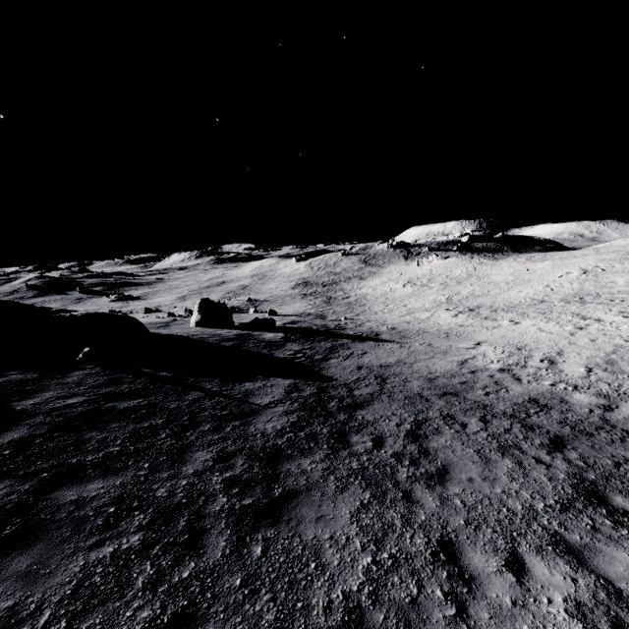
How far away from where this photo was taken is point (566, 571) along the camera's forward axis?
4965 mm

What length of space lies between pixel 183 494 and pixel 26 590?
2.32 metres

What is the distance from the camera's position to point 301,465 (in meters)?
7.39

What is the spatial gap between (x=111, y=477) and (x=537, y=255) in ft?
254

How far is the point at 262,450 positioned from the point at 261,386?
15.1 ft

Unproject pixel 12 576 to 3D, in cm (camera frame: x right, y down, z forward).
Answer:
(-395, 342, 411)

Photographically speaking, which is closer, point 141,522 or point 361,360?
point 141,522

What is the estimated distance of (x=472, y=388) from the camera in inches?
531

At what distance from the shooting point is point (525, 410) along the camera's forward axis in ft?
37.2

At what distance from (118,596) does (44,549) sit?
4.85 ft

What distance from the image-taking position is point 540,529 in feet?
19.3

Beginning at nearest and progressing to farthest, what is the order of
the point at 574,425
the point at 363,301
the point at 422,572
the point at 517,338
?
the point at 422,572
the point at 574,425
the point at 517,338
the point at 363,301

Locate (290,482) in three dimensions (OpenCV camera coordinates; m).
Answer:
(-0.52, 3.59, 6.75)

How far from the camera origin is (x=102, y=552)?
460 centimetres

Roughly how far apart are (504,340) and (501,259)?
5348cm

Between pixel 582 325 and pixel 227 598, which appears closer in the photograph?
pixel 227 598

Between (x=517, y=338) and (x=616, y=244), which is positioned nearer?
(x=517, y=338)

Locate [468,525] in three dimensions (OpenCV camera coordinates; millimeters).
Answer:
(2894, 3967, 5918)

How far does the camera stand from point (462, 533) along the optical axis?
5.71m

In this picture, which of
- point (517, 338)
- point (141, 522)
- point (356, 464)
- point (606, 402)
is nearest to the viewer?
point (141, 522)

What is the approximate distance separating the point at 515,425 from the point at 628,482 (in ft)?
9.66

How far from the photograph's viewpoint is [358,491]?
661 centimetres

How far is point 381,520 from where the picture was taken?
586cm
